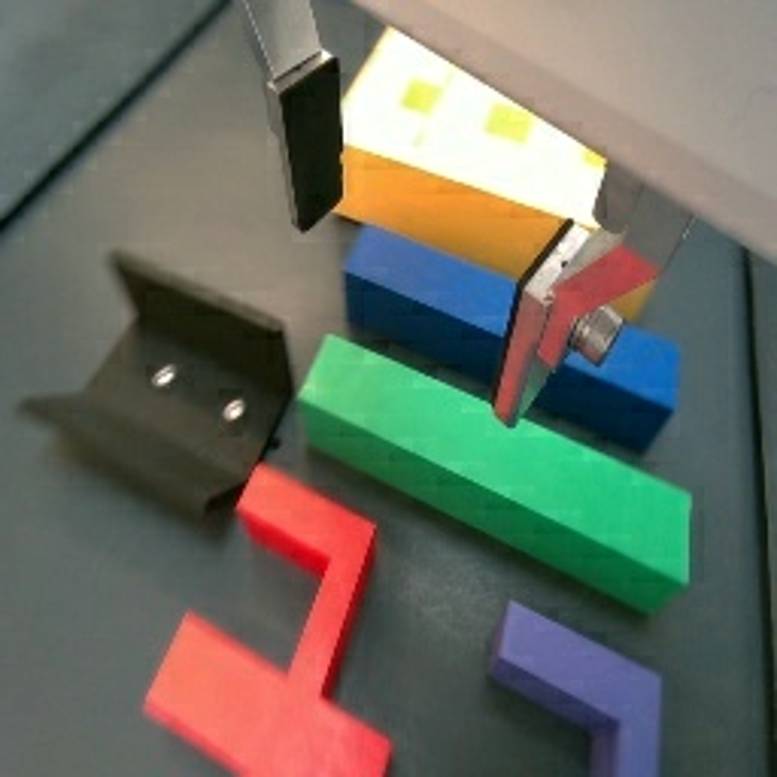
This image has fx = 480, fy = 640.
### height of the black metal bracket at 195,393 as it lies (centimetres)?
4.7 centimeters

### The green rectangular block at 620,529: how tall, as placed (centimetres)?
3.7 centimeters

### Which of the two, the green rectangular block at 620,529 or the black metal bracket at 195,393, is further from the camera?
The black metal bracket

